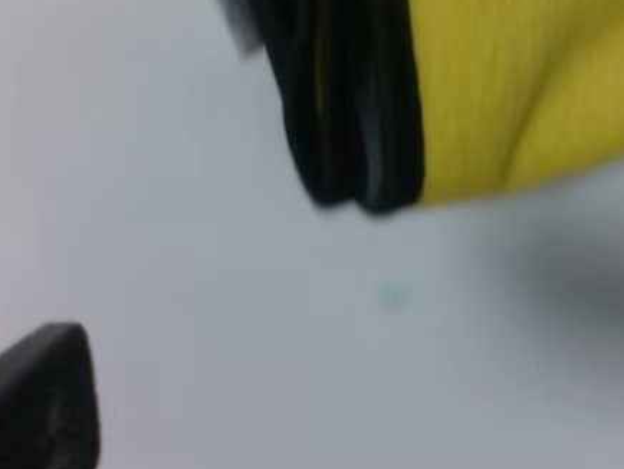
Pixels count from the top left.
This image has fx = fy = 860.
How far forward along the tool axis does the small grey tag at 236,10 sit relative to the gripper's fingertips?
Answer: Approx. 136 millimeters.
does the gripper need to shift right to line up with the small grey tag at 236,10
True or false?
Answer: False
